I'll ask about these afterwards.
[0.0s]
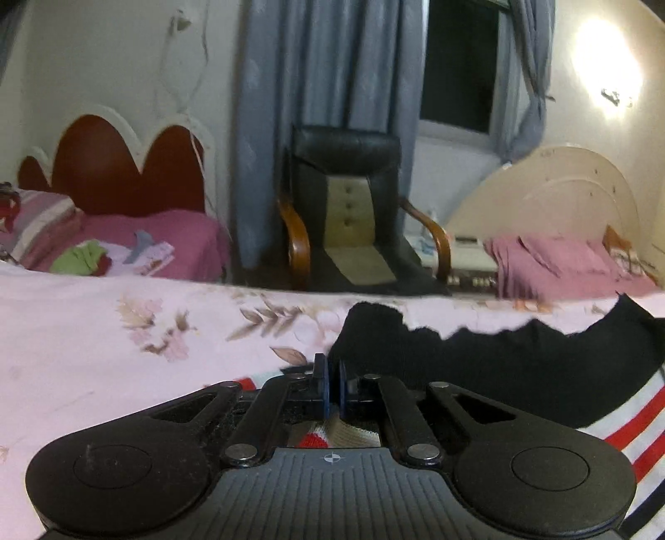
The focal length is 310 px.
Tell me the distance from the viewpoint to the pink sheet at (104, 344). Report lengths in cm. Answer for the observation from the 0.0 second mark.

Somewhere near 20.7 cm.

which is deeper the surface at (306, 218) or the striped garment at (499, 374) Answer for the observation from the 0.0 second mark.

The surface at (306, 218) is more distant.

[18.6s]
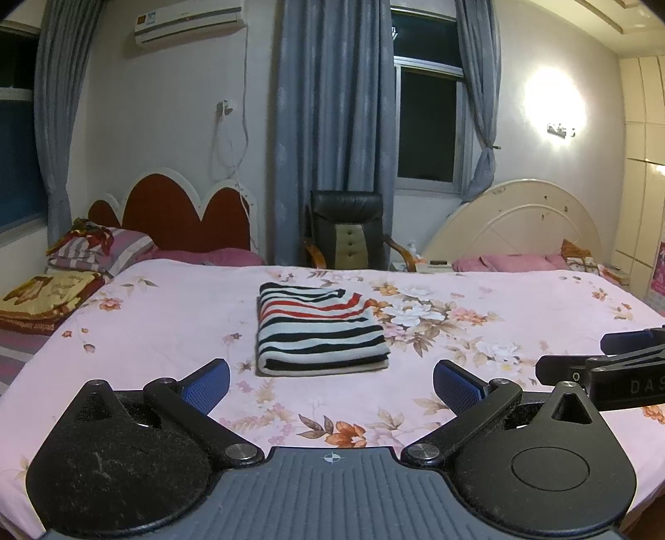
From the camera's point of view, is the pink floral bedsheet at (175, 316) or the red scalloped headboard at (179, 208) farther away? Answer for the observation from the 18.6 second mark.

The red scalloped headboard, by depth.

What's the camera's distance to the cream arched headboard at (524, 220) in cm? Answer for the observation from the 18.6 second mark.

It's roughly 206.0 cm from the lens.

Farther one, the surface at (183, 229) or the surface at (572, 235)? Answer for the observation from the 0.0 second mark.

Looks like the surface at (572, 235).

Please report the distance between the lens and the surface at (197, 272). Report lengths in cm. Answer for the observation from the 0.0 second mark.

Looks like 106.9 cm.

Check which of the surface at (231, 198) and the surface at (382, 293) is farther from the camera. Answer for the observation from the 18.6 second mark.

The surface at (231, 198) is further away.

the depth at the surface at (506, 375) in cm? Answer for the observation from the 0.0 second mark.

The surface at (506, 375) sits about 19.7 cm away.

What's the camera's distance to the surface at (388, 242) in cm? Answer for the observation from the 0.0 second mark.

That's 128.4 cm.

